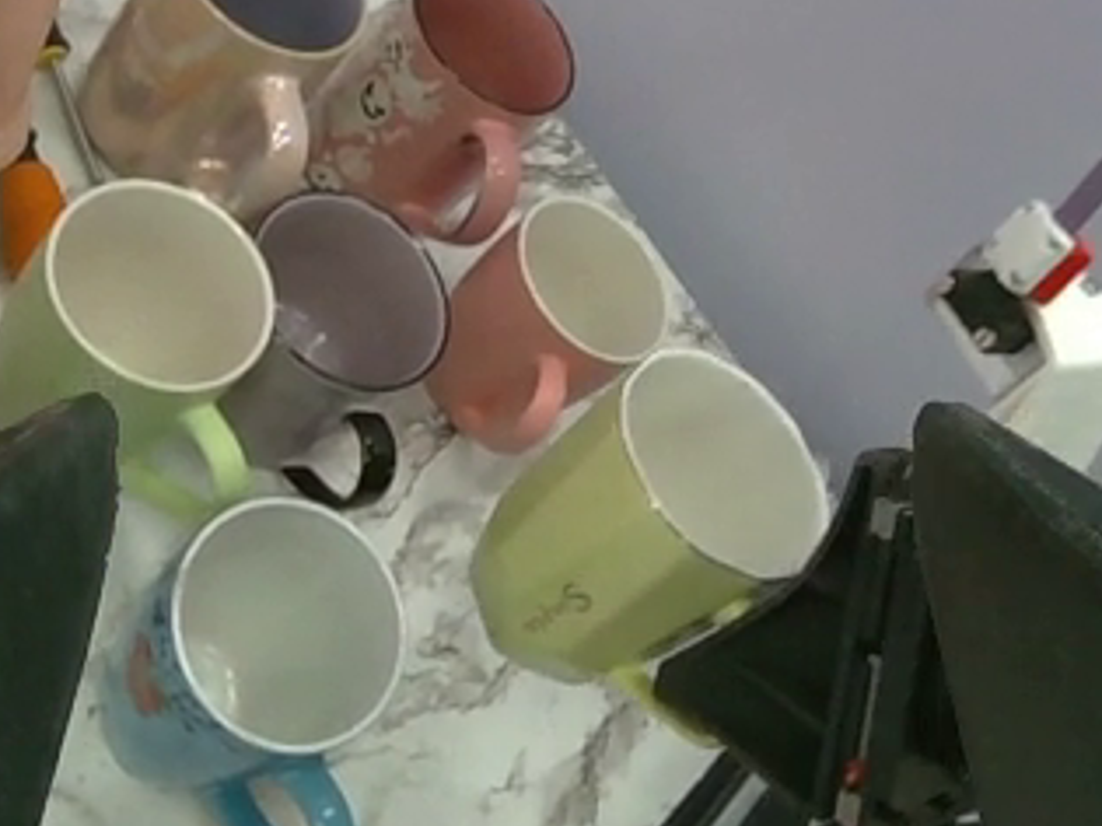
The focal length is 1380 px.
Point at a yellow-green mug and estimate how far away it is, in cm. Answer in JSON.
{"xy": [620, 547], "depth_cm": 40.6}
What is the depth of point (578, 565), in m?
0.413
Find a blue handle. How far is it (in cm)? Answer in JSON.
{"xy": [302, 782], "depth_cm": 42.5}
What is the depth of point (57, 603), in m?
0.131
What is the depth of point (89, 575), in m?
0.140
